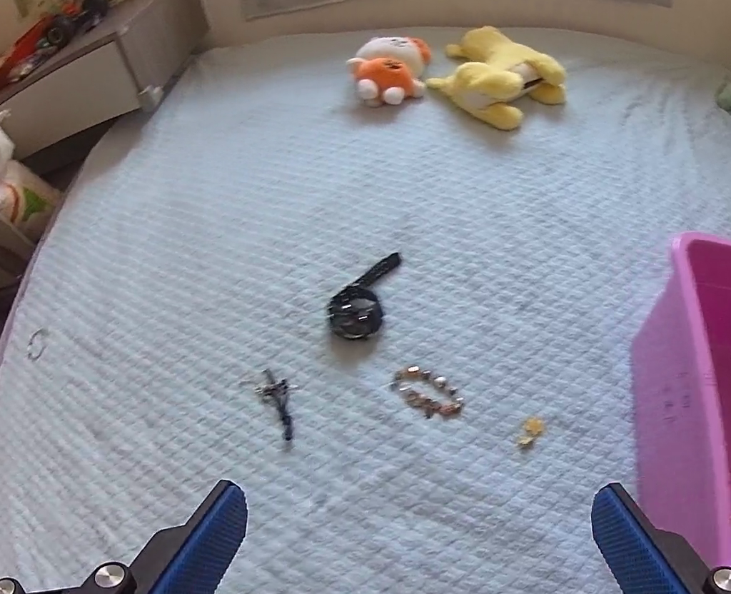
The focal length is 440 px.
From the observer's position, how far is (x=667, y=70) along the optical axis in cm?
87.8

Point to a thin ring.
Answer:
(36, 343)

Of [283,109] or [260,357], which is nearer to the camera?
[260,357]

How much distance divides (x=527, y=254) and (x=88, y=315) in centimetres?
68.3

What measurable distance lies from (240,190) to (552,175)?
0.517 metres

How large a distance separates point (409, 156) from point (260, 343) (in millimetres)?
391

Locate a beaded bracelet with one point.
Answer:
[429, 391]

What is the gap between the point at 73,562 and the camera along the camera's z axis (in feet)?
1.338

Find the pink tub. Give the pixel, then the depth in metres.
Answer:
(670,379), 0.351 metres

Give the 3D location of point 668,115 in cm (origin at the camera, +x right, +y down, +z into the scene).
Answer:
(66.1, -45.0, 76.4)

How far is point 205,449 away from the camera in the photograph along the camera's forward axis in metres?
0.480

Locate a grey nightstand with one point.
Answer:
(85,72)

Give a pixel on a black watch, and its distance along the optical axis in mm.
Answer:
(358,311), 510 mm

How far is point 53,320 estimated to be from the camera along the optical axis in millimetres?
621

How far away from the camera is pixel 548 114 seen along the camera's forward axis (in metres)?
0.762

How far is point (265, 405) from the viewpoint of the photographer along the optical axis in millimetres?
504

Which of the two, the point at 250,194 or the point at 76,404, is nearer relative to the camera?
the point at 76,404

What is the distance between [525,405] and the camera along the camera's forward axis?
0.466m

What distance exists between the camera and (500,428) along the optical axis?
455 millimetres

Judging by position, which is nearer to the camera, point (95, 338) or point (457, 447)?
point (457, 447)

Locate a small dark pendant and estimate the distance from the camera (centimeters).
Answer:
(278, 402), 50.2 centimeters

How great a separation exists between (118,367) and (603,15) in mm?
1408

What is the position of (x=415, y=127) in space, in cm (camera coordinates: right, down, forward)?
(8.3, -31.0, 75.3)
